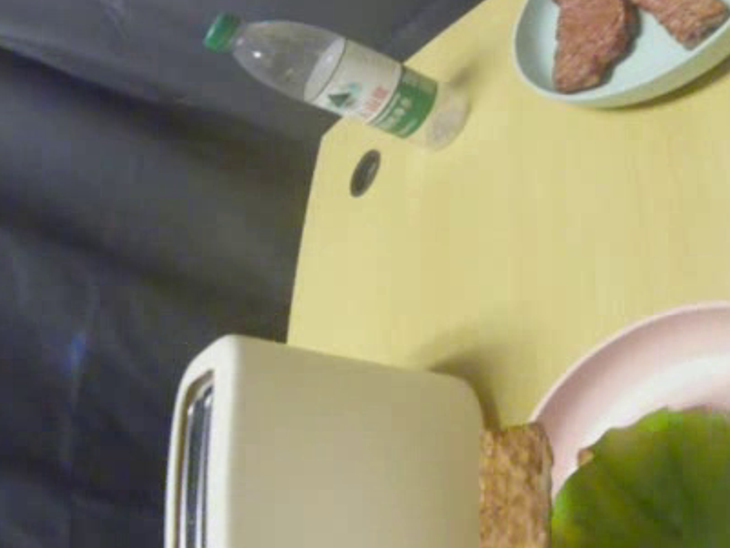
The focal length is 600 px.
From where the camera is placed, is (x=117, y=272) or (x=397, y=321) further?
(x=117, y=272)

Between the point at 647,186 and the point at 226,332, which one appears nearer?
the point at 647,186

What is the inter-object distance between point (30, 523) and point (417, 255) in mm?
681

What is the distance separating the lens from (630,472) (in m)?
0.199

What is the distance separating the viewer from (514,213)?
39.6 centimetres

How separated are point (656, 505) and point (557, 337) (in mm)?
146

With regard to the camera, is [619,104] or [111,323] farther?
[111,323]

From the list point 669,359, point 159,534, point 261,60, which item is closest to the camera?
point 669,359

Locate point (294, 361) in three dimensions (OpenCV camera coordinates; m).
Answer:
(-0.036, 0.048, 0.290)

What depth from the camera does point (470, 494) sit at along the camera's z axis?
0.306 meters

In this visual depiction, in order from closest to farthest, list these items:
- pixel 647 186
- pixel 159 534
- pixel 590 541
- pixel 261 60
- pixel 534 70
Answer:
pixel 590 541, pixel 647 186, pixel 534 70, pixel 261 60, pixel 159 534

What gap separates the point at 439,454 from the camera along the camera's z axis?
0.308m

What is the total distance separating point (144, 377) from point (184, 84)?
0.484 meters

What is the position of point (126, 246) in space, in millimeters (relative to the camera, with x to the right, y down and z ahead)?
(-348, -54, 819)

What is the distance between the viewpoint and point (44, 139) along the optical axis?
791 mm

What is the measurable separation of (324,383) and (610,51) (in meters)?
0.293

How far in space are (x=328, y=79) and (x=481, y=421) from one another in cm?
31.8

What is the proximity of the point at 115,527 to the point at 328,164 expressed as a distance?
0.632 metres

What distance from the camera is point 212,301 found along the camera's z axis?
2.800ft

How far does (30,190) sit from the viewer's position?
773 millimetres

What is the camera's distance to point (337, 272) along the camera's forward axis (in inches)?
24.00

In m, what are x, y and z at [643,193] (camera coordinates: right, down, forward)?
(0.150, -0.055, 0.303)

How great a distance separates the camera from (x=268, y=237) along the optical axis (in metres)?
0.902
